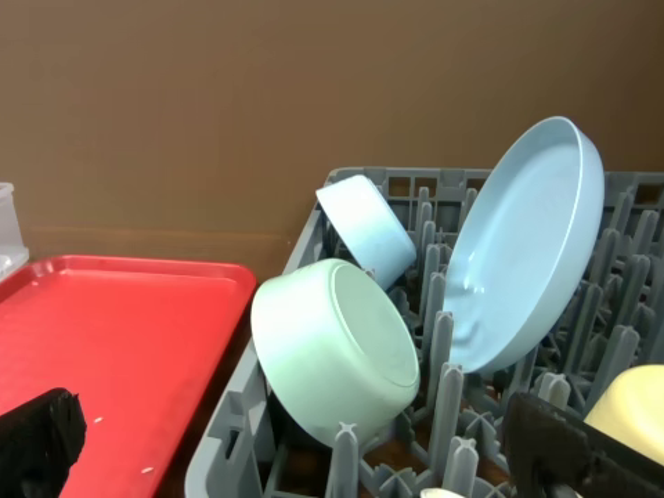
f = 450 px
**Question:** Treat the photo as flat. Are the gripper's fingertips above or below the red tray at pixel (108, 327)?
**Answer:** below

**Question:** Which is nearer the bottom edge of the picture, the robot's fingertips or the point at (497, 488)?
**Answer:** the point at (497, 488)

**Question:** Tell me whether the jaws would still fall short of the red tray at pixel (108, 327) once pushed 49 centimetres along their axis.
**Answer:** nope

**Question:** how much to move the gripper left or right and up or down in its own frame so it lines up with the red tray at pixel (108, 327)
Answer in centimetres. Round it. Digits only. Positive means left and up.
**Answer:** +18, -19

